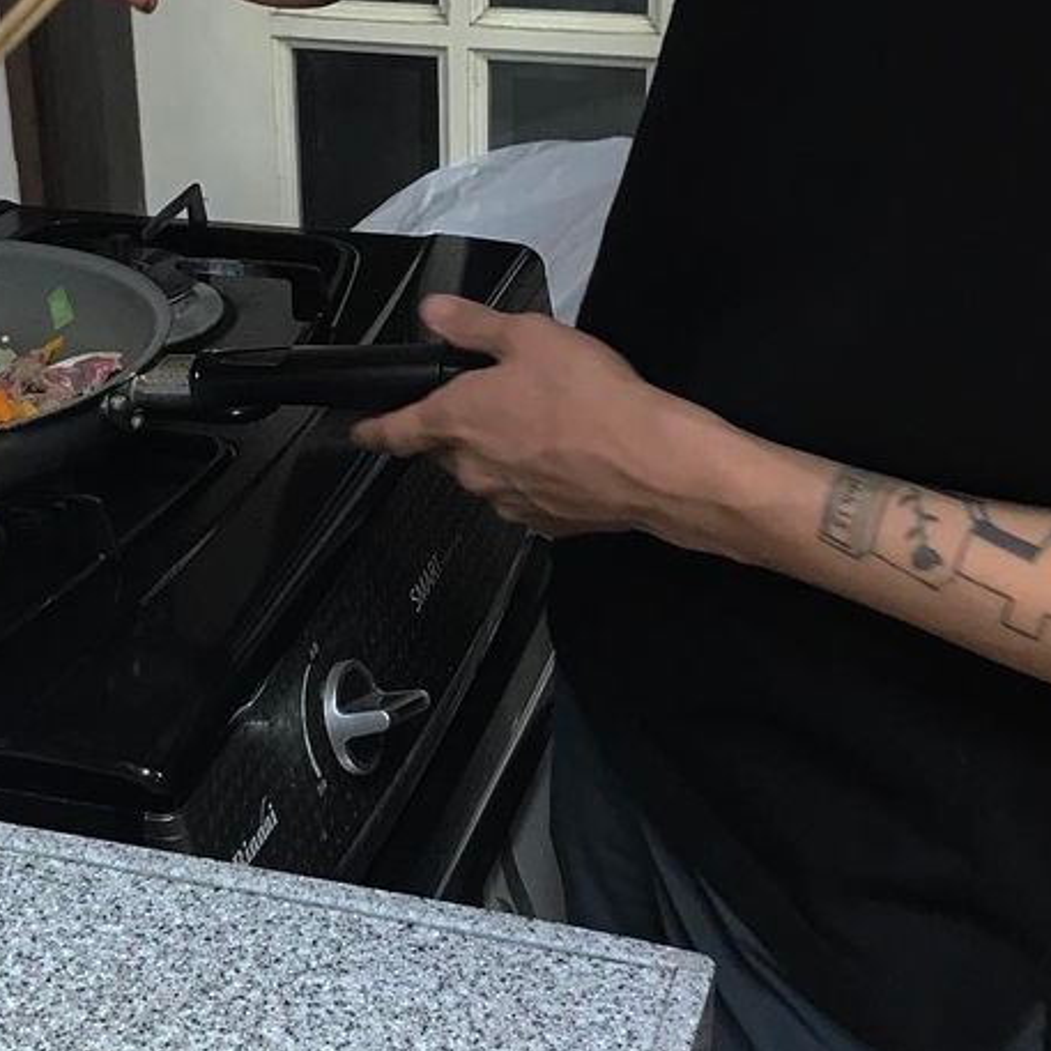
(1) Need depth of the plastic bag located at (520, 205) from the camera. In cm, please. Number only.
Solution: 189.5
